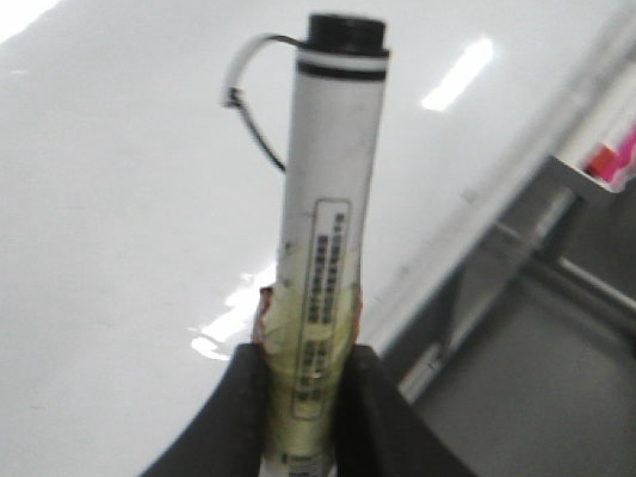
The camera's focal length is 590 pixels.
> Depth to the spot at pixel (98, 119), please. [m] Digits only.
0.258
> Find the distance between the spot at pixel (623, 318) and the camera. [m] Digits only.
1.221
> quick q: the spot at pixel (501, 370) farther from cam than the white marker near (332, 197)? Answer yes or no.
yes
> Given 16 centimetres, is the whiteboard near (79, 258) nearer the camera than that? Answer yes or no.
no
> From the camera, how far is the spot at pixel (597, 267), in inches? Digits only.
47.2
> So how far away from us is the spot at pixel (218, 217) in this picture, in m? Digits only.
0.275
